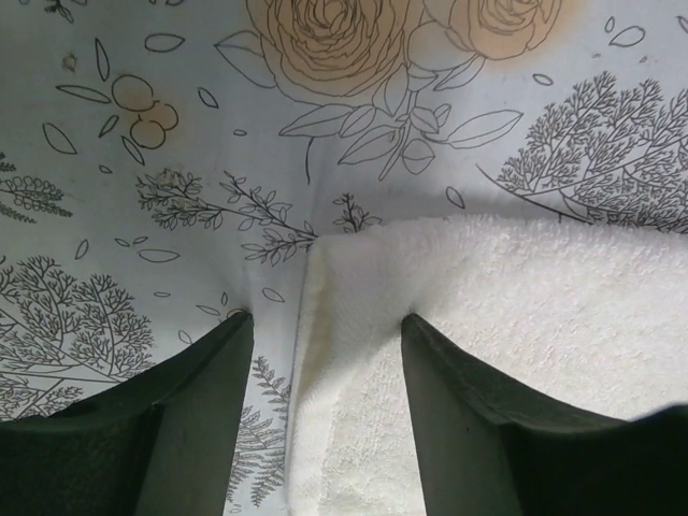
### What's the camera depth reading for the spot at [243, 334]?
5.4 in

### How much distance lies between the spot at [347, 272] and the spot at [425, 180], point to point?
1.4 in

### Tell me the distance from the viewpoint to the spot at [565, 381].
7.0 in

